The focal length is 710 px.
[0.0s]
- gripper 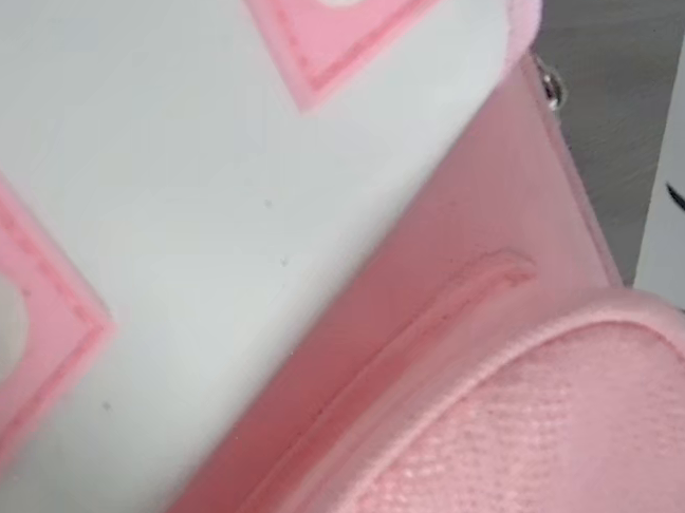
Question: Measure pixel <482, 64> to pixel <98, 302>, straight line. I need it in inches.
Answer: 2.4 inches

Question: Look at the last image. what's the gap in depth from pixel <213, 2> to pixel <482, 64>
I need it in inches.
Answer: Looks like 1.2 inches.

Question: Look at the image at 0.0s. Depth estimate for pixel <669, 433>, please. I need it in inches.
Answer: Approximately 5.4 inches.

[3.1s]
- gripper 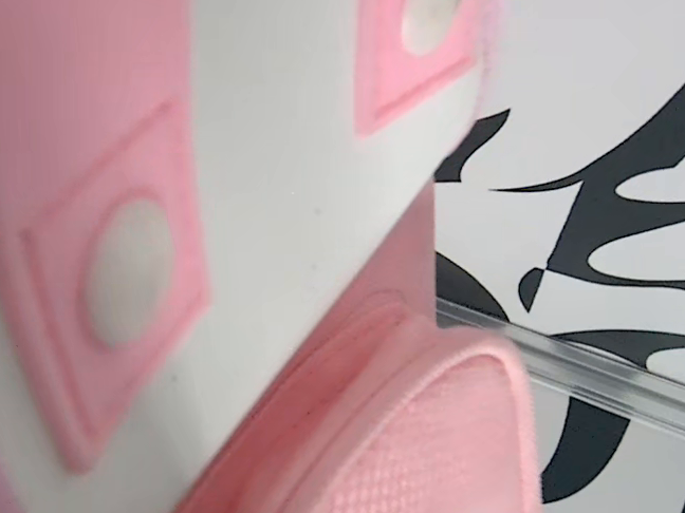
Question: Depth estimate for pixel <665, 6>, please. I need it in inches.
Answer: 13.2 inches, roughly.

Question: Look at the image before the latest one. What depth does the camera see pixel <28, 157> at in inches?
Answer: The depth is 2.6 inches.

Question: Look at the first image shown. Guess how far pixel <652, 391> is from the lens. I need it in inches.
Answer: It's roughly 5.2 inches from the lens.

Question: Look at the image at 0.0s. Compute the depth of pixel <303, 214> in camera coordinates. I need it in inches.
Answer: Pixel <303, 214> sits about 3.6 inches away.

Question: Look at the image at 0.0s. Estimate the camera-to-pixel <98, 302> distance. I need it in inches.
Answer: Roughly 2.9 inches from the viewpoint.

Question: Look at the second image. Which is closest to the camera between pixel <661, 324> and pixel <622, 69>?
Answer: The closer one is pixel <622, 69>.

